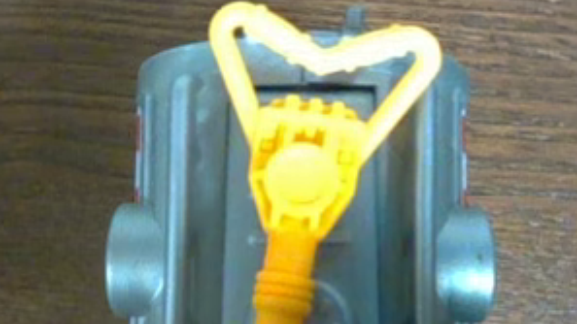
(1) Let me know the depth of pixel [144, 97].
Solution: approx. 8.2 cm
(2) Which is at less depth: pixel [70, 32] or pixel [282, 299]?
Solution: pixel [282, 299]
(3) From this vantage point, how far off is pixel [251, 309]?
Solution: approx. 7.3 cm
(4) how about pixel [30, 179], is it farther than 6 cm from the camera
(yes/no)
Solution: yes
